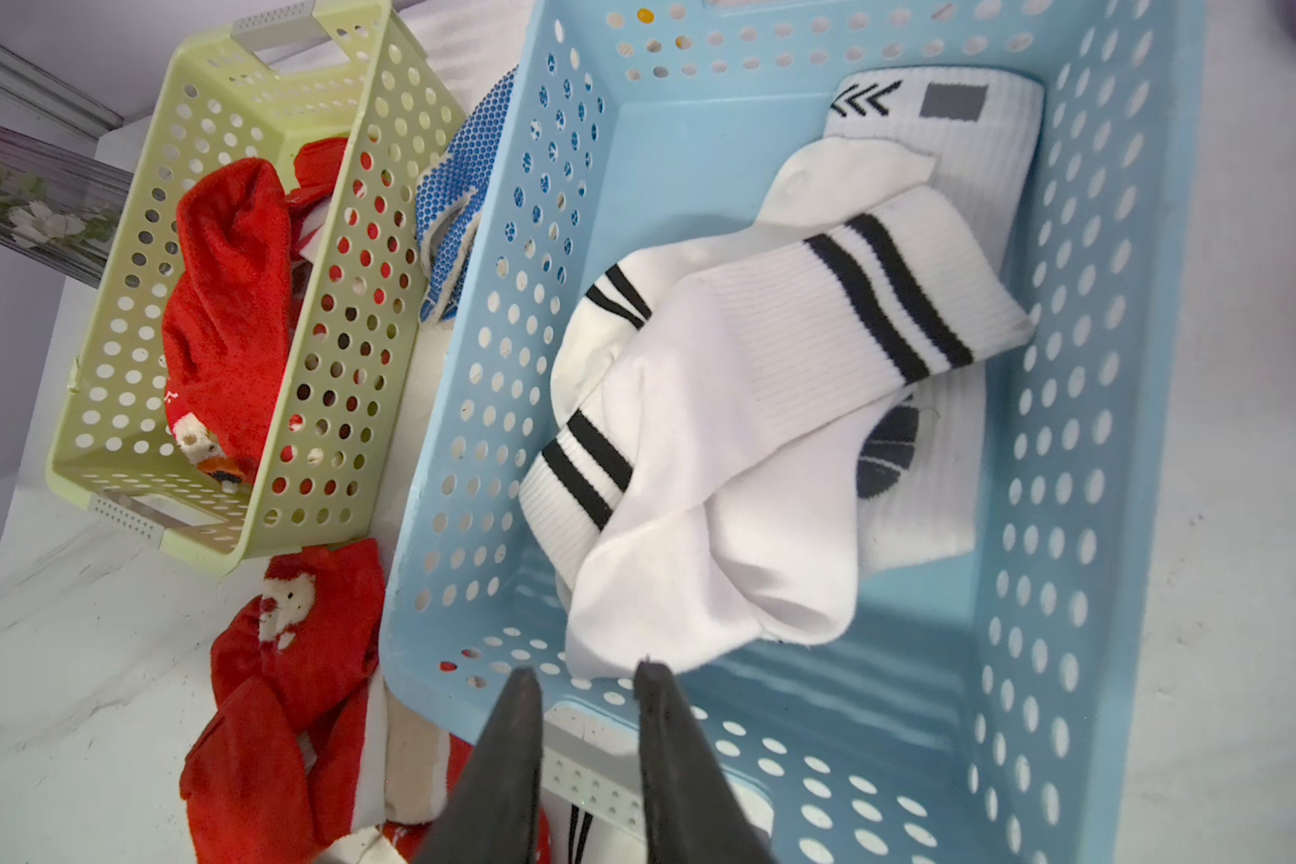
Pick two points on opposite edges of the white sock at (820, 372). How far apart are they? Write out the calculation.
Actual size ≈ 21.8 cm
Opposite edges: (579, 673), (953, 208)
Size in the image = √((953 − 579)² + (673 − 208)²) = 597 px
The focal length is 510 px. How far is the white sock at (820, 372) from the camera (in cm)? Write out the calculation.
Distance = focal length × actual size ÷ size in the image = 510 × 21.8 ÷ 597 = 18.6 cm
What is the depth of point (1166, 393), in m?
0.12
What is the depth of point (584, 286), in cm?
27.9
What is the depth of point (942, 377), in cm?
19.1
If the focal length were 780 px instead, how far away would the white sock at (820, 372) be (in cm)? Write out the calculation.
Distance = focal length × actual size ÷ size in the image = 780 × 21.8 ÷ 597 = 28.5 cm
